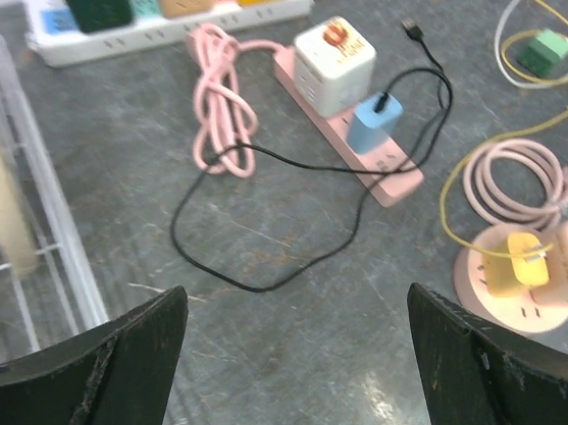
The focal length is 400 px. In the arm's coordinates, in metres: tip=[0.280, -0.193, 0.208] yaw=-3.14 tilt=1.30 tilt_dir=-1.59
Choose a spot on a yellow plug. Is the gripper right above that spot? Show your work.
Yellow plug: pixel (512, 277)
Going straight down, the gripper lands at: (277, 365)
Offset right in the image: about 0.177 m
Offset up in the image: about 0.058 m
Image right, in the arm's axes = (cos(yaw), sin(yaw)) = (cos(-3.14), sin(-3.14)) = (-1.000, -0.002)
Image up, in the arm's axes = (-sin(yaw), cos(yaw)) = (0.002, -1.000)
Move = offset right * image right + offset up * image up = 0.177 * (-1.000, -0.002) + 0.058 * (0.002, -1.000) = (-0.177, -0.058) m
New position = tip + move = (0.280, -0.193) + (-0.177, -0.058) = (0.103, -0.251) m
Distance to move = sqrt((-0.177)^2 + (-0.058)^2) = 0.186 m
Lined up (within 0.02 m)? 0.186 >= 0.02, so no
